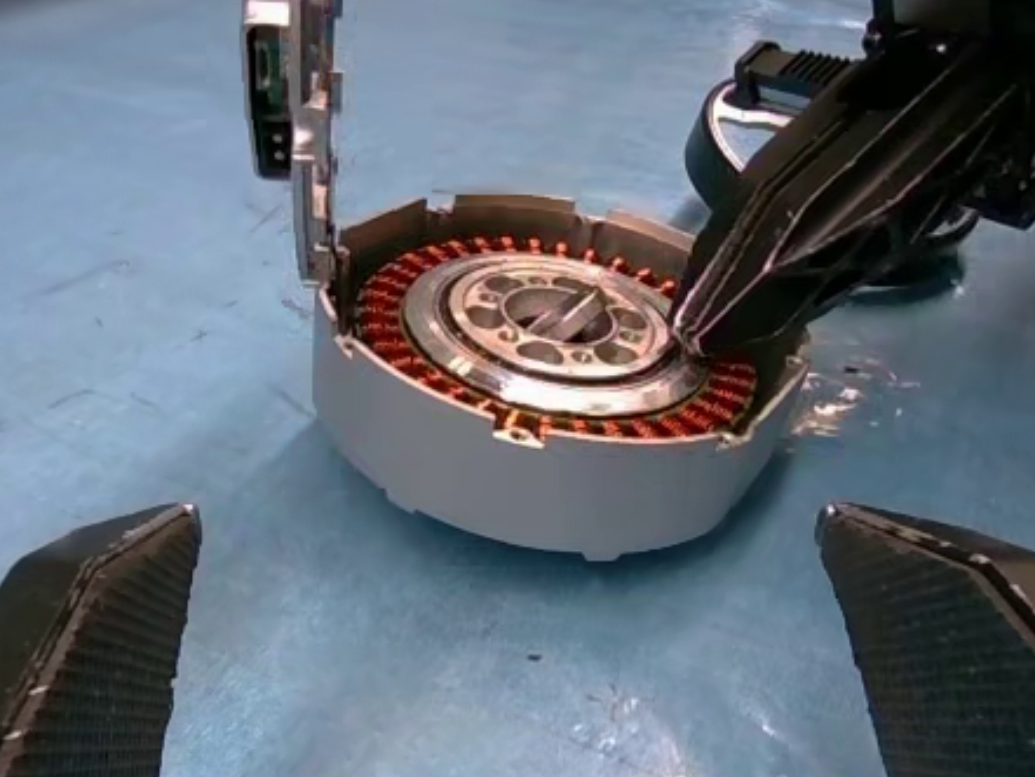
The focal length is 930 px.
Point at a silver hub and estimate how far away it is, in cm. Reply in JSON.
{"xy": [555, 334], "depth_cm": 17.5}
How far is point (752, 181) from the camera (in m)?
0.17
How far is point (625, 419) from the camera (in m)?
0.16
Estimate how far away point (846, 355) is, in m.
0.22
